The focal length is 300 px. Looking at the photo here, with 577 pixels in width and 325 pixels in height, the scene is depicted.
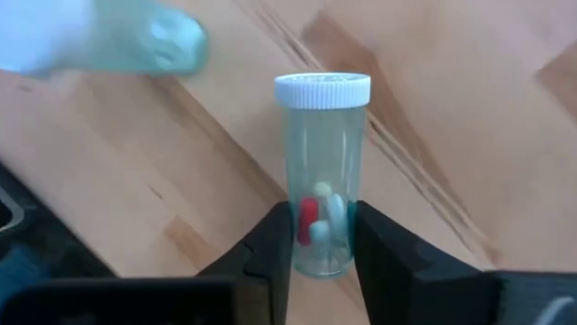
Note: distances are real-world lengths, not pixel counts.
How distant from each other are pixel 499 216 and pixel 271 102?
3.55 inches

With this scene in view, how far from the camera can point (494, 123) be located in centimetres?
9.7

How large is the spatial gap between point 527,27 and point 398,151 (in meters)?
0.05

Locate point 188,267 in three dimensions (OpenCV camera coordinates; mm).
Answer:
(-45, 48, 138)

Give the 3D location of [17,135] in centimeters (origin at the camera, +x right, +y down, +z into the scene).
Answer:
(-12.5, -1.2, 14.0)

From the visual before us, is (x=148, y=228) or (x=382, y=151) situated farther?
(x=148, y=228)

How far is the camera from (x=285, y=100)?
0.09m

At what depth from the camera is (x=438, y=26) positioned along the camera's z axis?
0.307 ft

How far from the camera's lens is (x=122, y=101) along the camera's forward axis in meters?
0.12

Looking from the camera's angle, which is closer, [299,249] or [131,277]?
[299,249]

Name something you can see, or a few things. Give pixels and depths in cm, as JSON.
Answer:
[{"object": "pale green bottle", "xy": [322, 171], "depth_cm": 9.4}, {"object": "cap", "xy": [322, 88], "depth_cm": 8.1}]

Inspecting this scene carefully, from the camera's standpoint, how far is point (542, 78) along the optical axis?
0.298 ft

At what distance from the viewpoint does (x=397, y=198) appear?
110mm

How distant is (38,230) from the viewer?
5.54 inches

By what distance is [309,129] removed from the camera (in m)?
0.09

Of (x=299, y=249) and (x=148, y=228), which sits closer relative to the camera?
(x=299, y=249)

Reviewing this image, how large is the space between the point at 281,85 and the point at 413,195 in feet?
0.20

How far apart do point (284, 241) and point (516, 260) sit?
89 mm
